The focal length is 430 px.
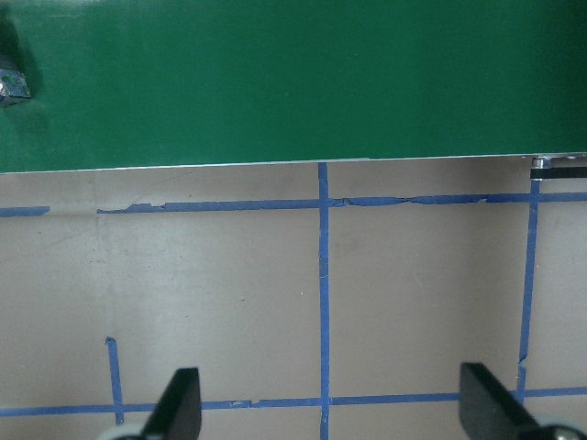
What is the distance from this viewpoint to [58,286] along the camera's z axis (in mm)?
481

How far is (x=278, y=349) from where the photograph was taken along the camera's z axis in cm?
50.0

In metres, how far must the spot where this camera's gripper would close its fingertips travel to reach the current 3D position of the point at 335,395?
0.385

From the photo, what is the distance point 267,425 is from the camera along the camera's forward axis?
516 mm

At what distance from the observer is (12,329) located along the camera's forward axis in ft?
1.600

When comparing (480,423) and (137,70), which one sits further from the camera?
(137,70)

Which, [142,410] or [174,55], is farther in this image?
[142,410]

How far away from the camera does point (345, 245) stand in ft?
1.582

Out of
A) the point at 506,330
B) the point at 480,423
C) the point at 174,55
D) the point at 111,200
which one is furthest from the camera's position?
the point at 506,330

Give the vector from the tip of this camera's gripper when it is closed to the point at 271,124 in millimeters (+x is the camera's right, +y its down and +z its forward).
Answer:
(-33, -144, 225)

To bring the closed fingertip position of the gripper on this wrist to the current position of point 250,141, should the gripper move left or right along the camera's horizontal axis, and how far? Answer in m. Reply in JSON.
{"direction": "left", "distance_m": 0.052}

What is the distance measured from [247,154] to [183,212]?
0.412 feet

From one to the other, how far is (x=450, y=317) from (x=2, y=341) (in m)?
0.521

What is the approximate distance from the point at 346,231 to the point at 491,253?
6.66 inches

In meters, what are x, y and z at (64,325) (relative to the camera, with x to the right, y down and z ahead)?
(-0.265, 0.122, 0.489)

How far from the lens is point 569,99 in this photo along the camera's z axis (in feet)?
1.282

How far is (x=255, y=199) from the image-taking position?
0.471 meters

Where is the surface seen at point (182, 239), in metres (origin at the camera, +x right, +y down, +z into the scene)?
(-0.125, 0.022, 0.476)

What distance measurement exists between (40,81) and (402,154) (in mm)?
330

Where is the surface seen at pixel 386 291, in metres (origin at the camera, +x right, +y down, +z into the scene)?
(0.105, 0.082, 0.492)

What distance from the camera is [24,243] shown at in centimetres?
47.2

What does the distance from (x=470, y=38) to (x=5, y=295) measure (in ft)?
1.820

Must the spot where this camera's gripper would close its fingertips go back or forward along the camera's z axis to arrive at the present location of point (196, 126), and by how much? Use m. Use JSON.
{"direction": "forward", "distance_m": 0.224}

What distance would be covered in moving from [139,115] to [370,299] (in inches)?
12.31

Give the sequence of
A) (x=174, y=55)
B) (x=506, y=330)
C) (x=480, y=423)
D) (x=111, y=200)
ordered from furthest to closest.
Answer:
(x=506, y=330) → (x=111, y=200) → (x=174, y=55) → (x=480, y=423)

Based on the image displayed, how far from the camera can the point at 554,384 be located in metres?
0.518

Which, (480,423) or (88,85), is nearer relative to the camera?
(480,423)
